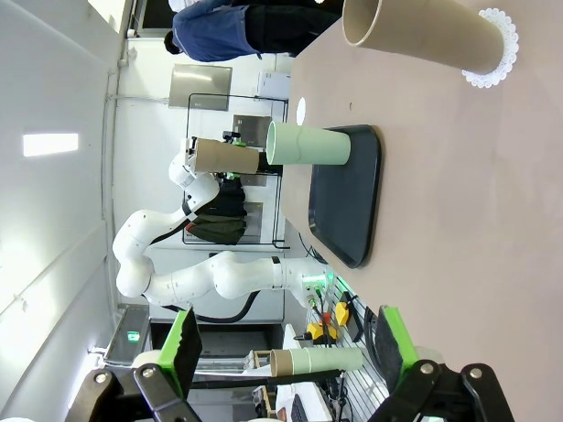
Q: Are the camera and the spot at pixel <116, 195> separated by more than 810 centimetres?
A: no
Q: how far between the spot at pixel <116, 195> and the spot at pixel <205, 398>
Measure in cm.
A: 265.0 centimetres
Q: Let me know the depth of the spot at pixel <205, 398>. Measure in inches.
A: 124.8 inches
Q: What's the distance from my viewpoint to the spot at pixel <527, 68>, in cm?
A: 23.4 centimetres
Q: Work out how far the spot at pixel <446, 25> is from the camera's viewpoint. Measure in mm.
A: 237 millimetres
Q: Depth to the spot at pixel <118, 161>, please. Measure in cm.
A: 373.3 centimetres
